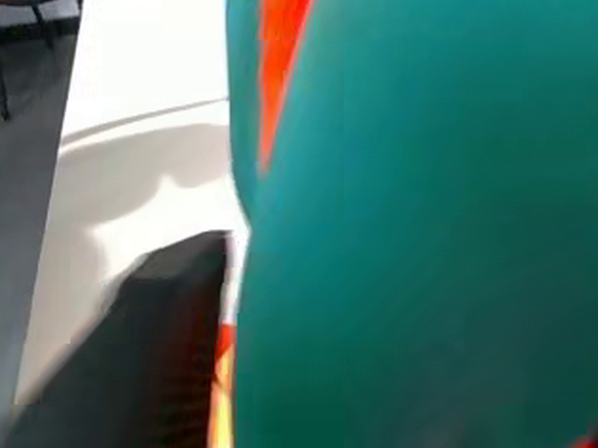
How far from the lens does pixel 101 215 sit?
0.42 m

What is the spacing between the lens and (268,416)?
6.7cm

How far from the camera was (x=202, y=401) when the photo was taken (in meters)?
0.08

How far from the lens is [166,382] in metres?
0.07

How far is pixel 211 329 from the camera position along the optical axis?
0.08m

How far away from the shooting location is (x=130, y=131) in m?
0.48

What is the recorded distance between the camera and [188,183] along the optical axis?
43.3cm
